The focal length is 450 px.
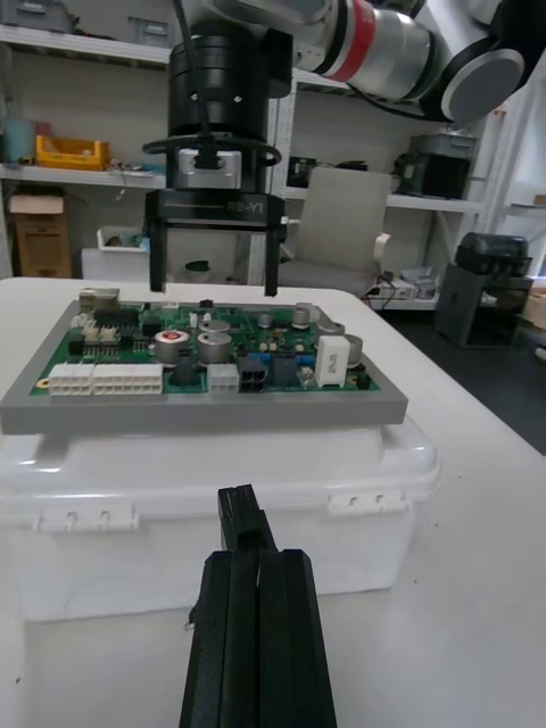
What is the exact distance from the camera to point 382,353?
2.296 feet

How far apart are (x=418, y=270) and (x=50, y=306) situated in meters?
3.102

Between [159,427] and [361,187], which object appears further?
[361,187]

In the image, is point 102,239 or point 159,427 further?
point 102,239

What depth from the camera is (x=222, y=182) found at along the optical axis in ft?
0.961

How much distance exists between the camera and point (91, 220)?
2816 mm

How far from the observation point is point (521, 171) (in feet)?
10.065

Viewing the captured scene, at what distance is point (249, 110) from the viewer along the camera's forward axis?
1.159 feet

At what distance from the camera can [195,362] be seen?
229mm

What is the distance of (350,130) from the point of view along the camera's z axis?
3.249 m

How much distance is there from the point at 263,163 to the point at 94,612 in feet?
1.118

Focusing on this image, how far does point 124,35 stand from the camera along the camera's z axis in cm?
257.8

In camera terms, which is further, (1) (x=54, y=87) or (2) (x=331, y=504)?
(1) (x=54, y=87)

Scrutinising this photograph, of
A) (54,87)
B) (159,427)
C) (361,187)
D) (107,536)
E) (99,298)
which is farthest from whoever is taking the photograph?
(54,87)

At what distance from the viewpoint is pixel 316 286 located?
224.1 cm

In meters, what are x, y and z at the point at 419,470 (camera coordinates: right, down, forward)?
(0.082, 0.060, 0.245)

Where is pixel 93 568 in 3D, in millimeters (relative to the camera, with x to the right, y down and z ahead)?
(-94, 111, 238)

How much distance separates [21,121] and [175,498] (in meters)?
3.070

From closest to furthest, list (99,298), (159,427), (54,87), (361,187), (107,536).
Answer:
(159,427)
(107,536)
(99,298)
(361,187)
(54,87)

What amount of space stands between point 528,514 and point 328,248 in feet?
7.023

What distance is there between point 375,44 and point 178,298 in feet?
1.774

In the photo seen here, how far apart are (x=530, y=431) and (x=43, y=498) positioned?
223.9cm

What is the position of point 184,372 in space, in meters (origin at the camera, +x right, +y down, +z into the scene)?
(-0.041, 0.005, 0.217)
